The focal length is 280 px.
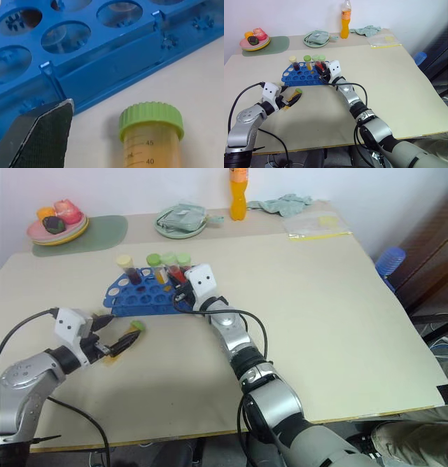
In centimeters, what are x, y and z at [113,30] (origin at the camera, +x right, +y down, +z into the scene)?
(0.1, -3.1, 16.1)

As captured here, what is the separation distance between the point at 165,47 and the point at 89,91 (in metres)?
0.067

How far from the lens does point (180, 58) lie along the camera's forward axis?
19.7 cm

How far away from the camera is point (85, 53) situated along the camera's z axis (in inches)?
6.08

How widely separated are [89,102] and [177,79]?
6.1cm

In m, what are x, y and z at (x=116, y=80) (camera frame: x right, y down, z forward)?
(0.004, -0.002, 0.183)

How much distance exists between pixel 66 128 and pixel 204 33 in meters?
0.151

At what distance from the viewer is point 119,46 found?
165 millimetres

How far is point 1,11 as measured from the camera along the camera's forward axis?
189mm

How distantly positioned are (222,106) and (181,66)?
42 millimetres

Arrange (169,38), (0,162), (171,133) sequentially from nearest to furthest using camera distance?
(0,162) → (171,133) → (169,38)

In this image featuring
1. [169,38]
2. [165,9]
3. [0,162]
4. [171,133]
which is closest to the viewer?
[0,162]

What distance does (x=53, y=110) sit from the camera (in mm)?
85

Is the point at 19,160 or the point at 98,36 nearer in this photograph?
the point at 19,160

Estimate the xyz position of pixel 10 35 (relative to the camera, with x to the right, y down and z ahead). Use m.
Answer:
(-0.066, -0.032, 0.187)

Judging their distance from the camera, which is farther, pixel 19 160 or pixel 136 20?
pixel 136 20

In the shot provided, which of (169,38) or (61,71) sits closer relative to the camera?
(61,71)

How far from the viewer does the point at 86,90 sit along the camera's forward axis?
0.174 metres

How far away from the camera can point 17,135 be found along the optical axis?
71mm

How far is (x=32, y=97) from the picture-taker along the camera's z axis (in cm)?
18.9

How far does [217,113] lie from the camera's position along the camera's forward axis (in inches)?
6.43

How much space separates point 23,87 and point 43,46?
29mm

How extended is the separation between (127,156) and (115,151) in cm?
2.8
